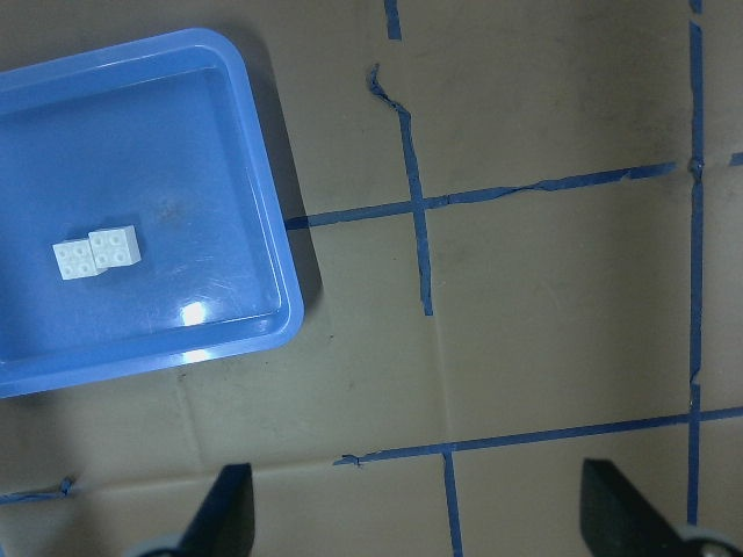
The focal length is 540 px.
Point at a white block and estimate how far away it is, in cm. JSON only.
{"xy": [114, 246], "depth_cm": 46.4}
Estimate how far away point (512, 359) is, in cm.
50.2
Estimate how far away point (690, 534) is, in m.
0.549
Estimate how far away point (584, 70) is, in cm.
43.5
